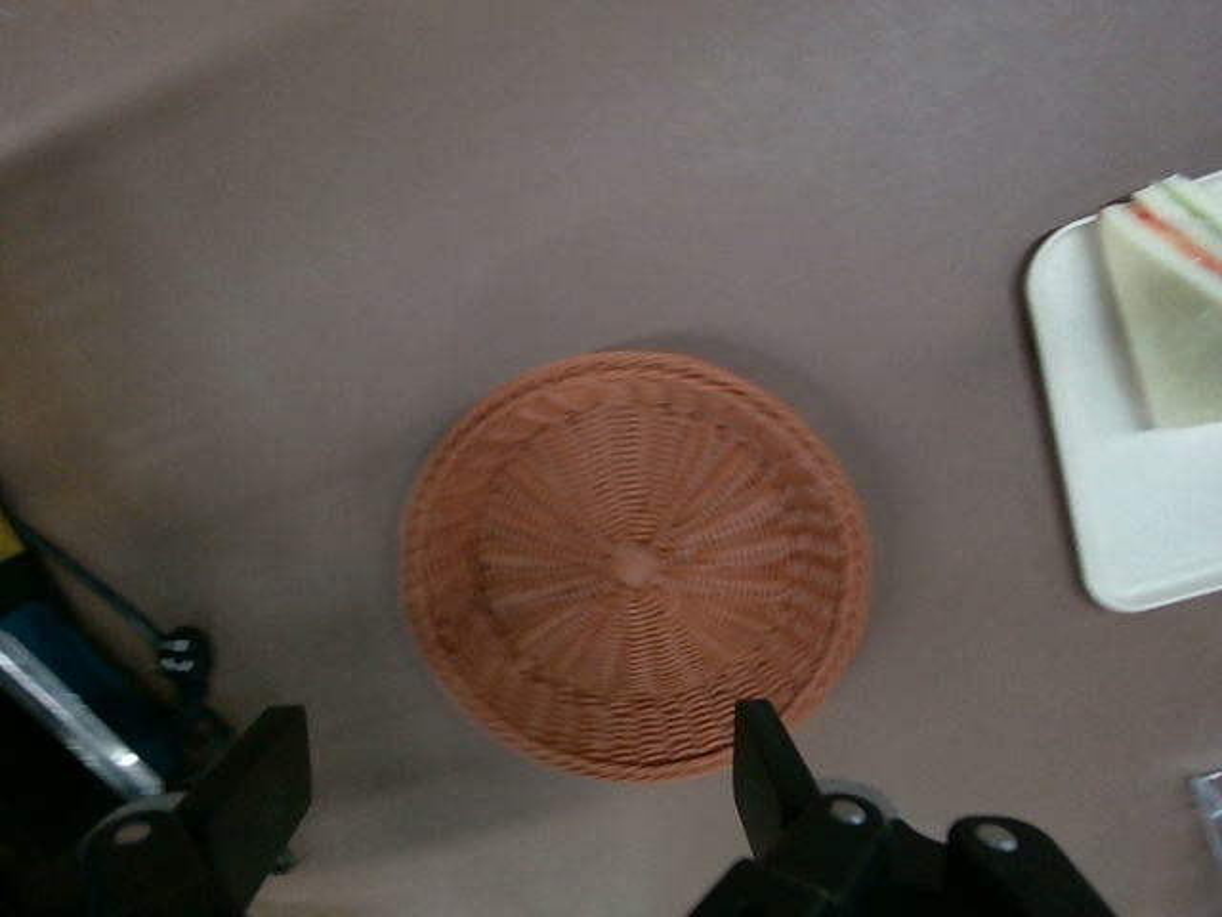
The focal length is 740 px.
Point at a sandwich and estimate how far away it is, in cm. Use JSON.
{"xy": [1169, 297], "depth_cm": 44.2}
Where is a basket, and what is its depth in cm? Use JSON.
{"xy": [636, 560], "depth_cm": 50.5}
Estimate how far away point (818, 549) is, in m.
0.475
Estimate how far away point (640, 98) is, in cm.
43.3
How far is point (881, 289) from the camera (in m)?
0.457
